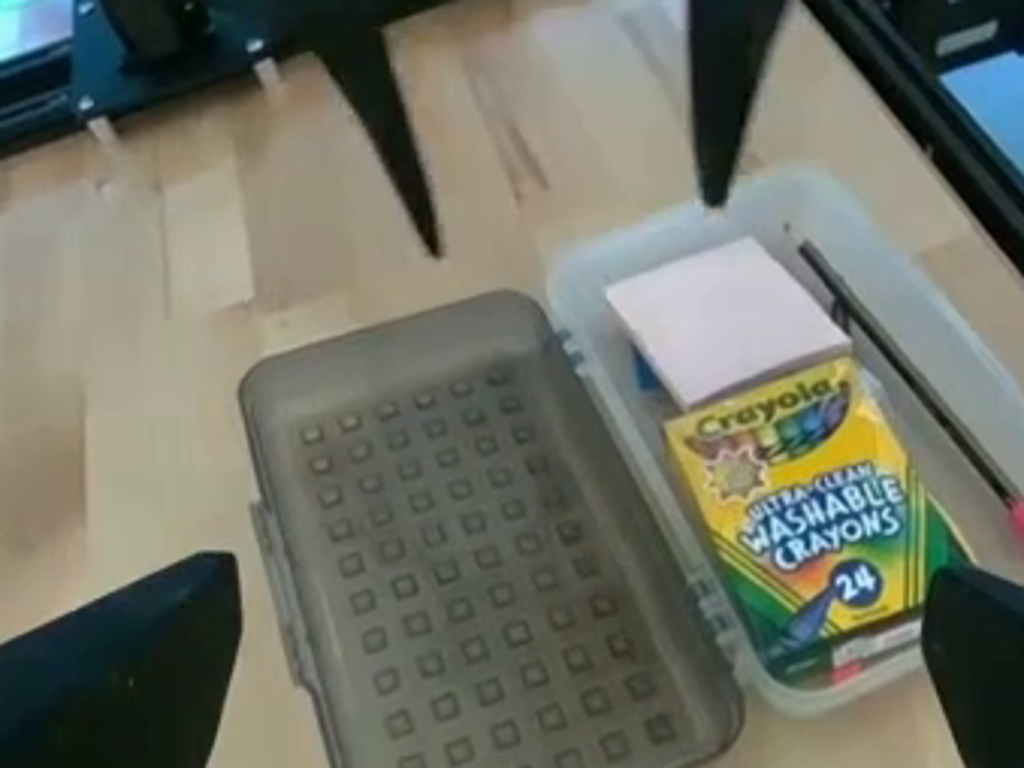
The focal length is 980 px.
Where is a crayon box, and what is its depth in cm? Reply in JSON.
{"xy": [805, 503], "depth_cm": 32.4}
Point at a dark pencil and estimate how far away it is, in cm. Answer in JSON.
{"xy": [916, 403], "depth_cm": 39.3}
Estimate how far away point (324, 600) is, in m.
0.378
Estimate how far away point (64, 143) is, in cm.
60.6
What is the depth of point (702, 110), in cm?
28.8
